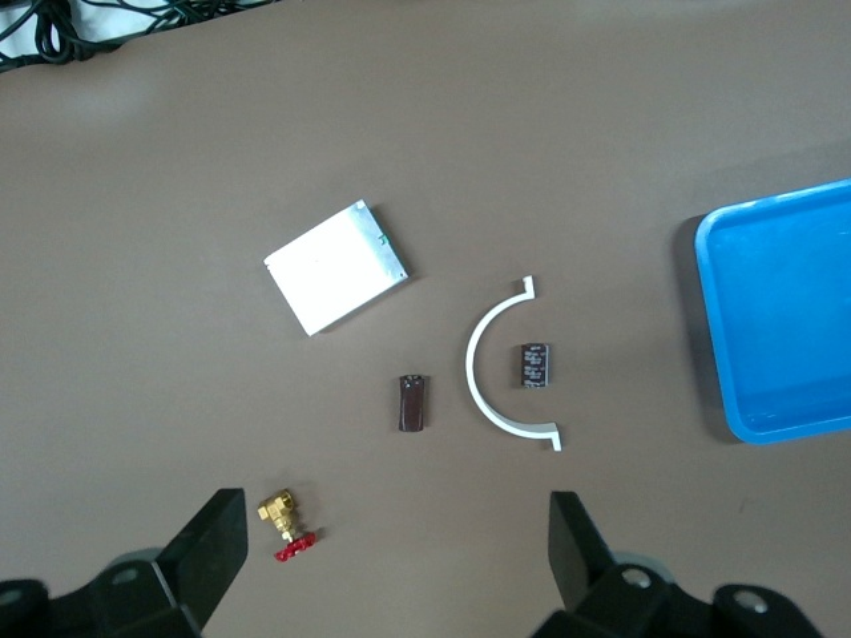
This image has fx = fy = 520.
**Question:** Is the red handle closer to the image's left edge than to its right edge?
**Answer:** Yes.

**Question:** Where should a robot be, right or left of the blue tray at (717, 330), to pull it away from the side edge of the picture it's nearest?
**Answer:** Left.

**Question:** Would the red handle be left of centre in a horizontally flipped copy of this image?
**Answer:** No.

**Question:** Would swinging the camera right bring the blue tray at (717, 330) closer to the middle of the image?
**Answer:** Yes.

